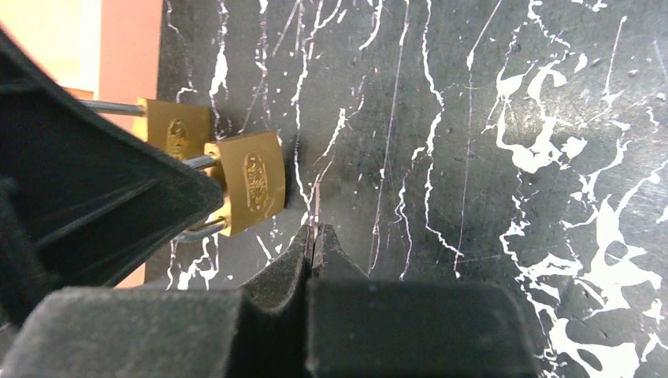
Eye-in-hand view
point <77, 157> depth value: 101 mm
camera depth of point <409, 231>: 166 mm
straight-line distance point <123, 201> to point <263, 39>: 134 mm
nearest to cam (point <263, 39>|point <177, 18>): point <263, 39>
